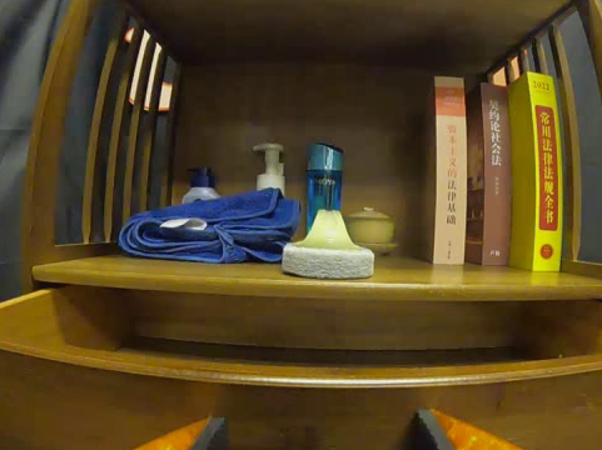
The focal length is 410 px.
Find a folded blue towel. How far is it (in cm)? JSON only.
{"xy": [214, 228], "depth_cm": 41.1}
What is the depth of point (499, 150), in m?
0.496
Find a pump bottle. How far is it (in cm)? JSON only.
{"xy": [269, 168], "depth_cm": 64.3}
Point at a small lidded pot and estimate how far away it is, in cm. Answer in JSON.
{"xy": [369, 228], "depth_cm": 59.4}
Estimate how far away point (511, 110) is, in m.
0.485
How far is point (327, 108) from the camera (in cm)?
66.9
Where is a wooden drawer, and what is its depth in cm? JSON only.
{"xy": [318, 410], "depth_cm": 15.2}
